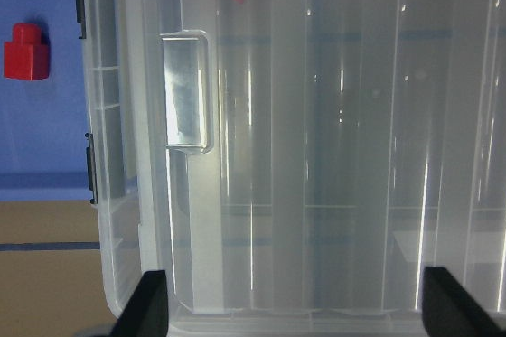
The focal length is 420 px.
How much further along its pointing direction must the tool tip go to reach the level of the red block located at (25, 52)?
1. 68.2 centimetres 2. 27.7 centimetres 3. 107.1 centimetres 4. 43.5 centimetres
2
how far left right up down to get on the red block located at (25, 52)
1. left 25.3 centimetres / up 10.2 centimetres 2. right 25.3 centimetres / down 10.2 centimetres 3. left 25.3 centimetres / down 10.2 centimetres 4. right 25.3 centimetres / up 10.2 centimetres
1
